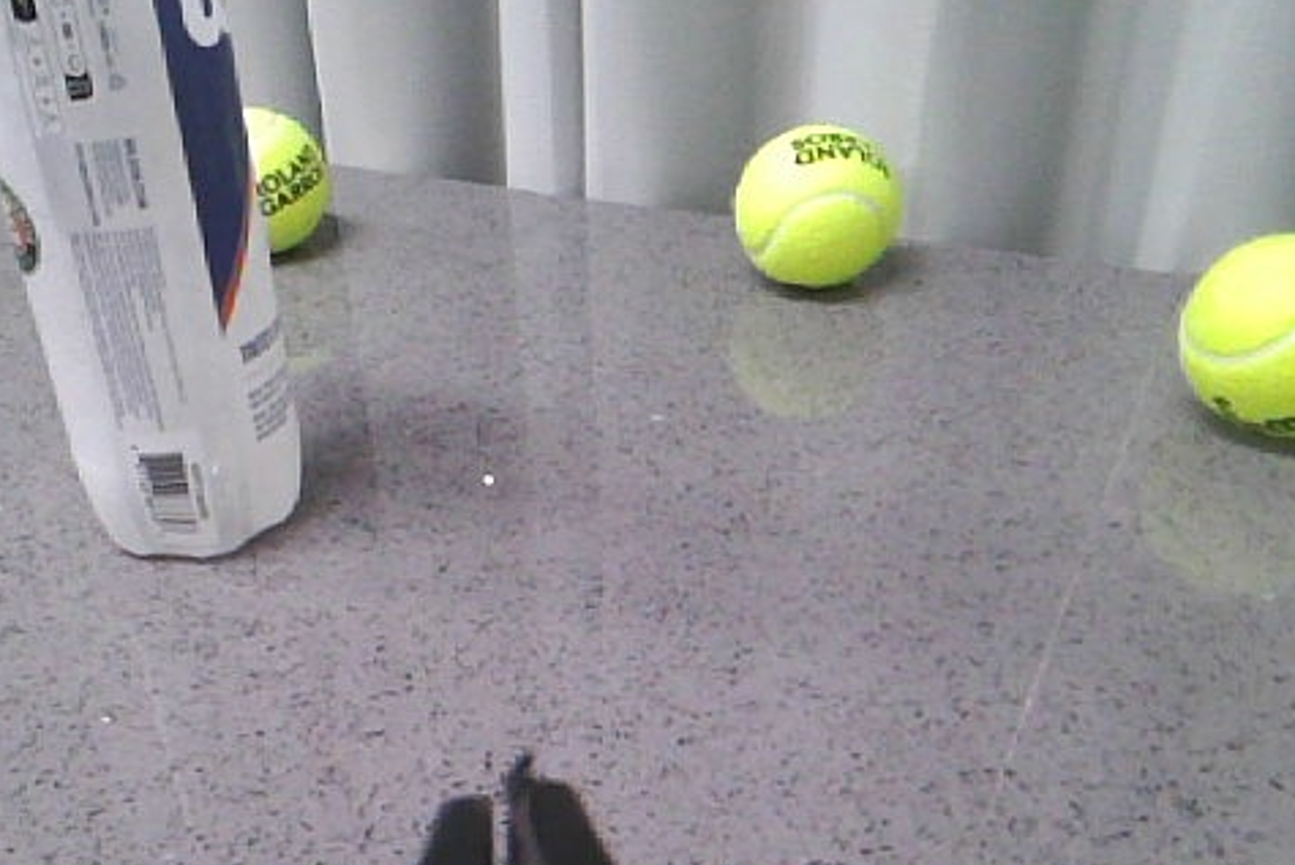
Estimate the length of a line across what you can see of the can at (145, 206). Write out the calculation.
True size ≈ 6.8 cm
Endpoints: (18, 242), (254, 177)
Apparent size = √((254 − 18)² + (242 − 177)²) = 245 px
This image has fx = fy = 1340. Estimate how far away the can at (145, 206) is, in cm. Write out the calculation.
Distance from the camera = focal length × true size ÷ apparent size = 1340 × 6.8 ÷ 245 = 37.2 cm
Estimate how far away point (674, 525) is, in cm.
44.5
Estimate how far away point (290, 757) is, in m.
0.362
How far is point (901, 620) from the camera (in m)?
0.396
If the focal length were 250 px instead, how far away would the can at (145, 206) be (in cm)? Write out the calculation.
Distance from the camera = focal length × true size ÷ apparent size = 250 × 6.8 ÷ 245 = 6.9 cm
